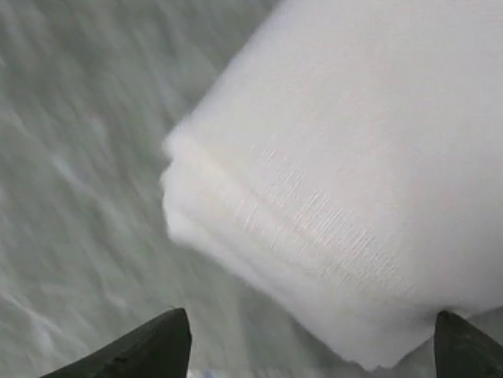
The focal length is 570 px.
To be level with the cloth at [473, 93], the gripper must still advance 3 cm.
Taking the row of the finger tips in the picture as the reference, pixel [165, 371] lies below it.
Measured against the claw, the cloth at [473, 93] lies right.
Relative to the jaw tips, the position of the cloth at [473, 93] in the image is higher.
